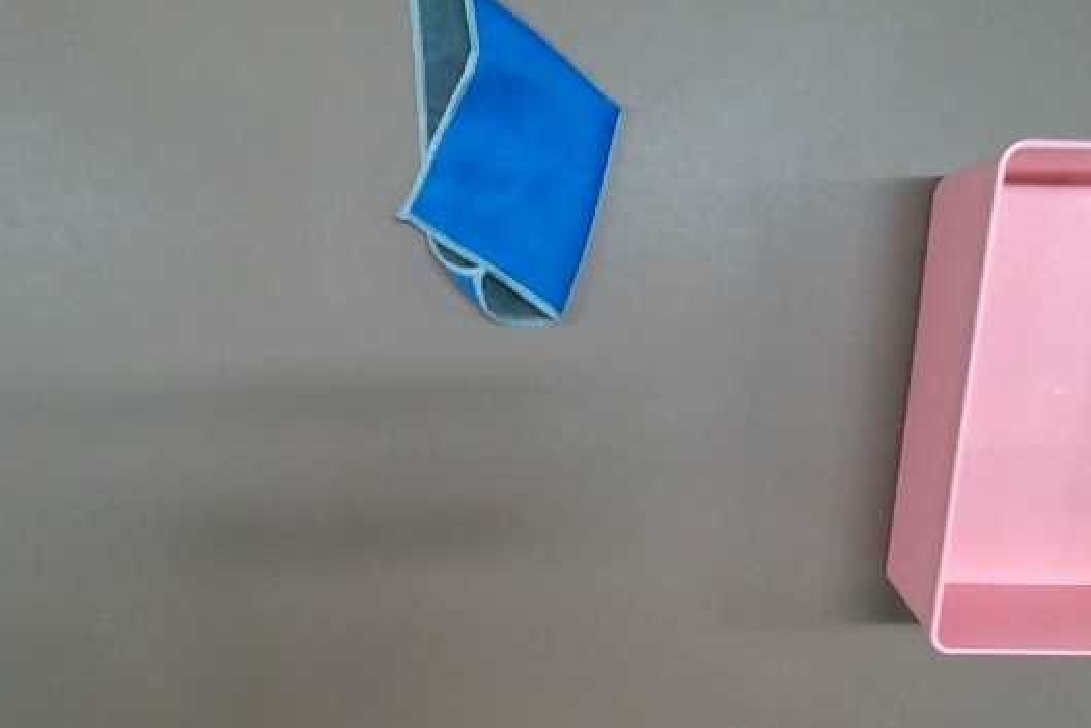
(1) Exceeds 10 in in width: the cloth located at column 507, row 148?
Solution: no
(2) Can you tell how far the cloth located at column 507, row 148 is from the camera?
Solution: about 54.4 cm
